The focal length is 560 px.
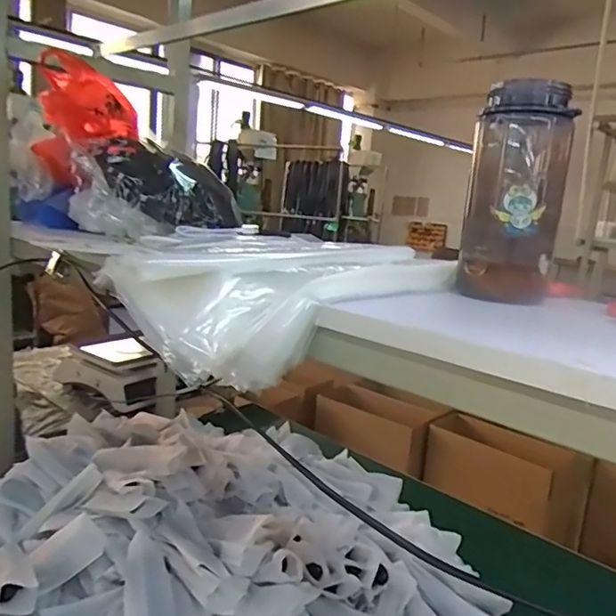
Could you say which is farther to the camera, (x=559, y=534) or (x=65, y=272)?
(x=559, y=534)

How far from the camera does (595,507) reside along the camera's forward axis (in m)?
2.218

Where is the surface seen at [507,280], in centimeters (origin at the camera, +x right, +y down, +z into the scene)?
(19.0, -2.6, 52.9)

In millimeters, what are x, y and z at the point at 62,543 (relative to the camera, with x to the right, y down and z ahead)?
(-292, 281, 664)

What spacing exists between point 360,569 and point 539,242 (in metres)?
0.493

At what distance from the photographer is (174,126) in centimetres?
111.1

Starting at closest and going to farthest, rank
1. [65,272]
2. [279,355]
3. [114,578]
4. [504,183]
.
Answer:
[279,355], [504,183], [114,578], [65,272]

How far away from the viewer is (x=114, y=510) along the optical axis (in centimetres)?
72.7

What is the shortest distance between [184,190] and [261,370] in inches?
17.41

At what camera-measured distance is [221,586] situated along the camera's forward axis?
2.017 feet

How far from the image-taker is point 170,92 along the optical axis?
1.067 metres

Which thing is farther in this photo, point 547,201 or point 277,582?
point 277,582

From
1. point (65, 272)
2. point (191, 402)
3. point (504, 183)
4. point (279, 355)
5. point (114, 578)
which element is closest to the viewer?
point (279, 355)

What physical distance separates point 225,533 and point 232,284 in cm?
38.8

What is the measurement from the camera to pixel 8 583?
2.032 feet

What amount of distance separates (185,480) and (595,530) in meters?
2.056

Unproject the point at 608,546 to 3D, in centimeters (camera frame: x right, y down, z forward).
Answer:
(118.7, 94.1, 220.1)

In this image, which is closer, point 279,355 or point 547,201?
point 279,355

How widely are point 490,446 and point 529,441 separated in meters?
0.169

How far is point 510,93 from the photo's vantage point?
0.544 meters

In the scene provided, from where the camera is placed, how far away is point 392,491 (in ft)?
3.447

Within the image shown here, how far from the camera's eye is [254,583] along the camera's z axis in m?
0.660

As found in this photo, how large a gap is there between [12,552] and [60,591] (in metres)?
0.084
